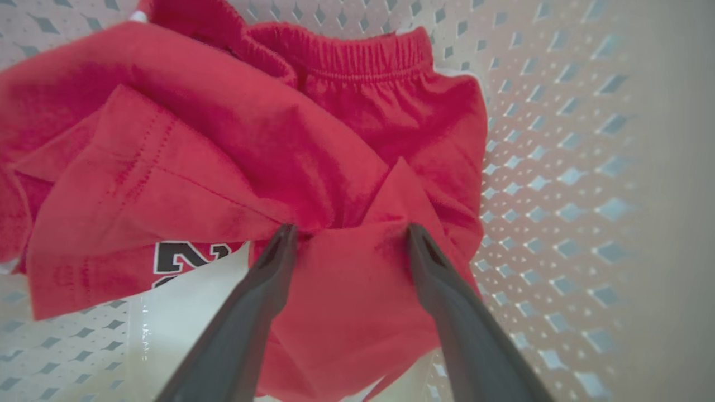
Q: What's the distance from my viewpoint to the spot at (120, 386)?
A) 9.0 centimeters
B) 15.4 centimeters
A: B) 15.4 centimeters
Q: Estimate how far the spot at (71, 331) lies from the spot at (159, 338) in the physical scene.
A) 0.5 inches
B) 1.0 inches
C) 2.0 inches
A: C) 2.0 inches
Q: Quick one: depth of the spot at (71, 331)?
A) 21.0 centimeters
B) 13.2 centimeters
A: B) 13.2 centimeters
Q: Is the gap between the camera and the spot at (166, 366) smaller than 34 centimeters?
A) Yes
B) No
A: A) Yes
